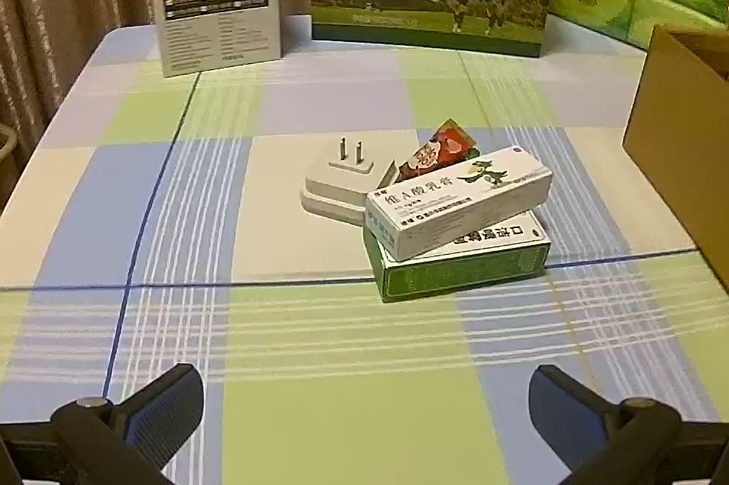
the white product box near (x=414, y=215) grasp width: 45mm
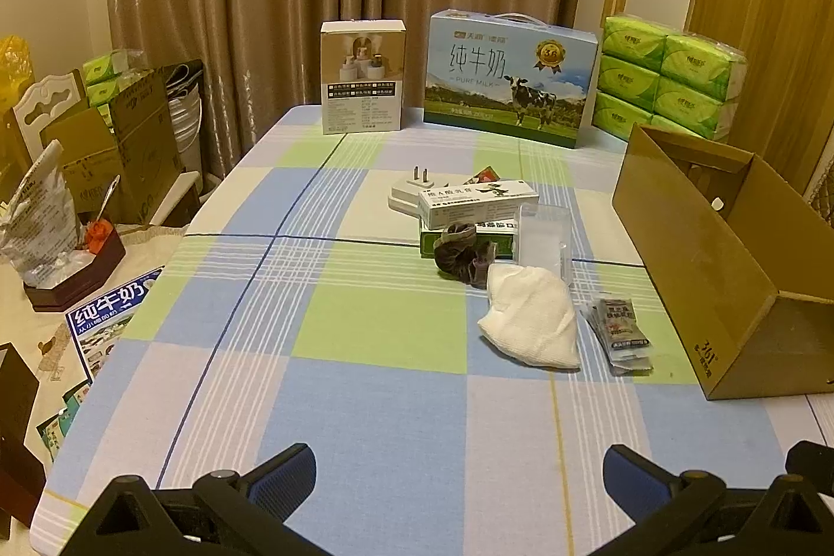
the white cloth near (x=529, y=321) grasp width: 73mm
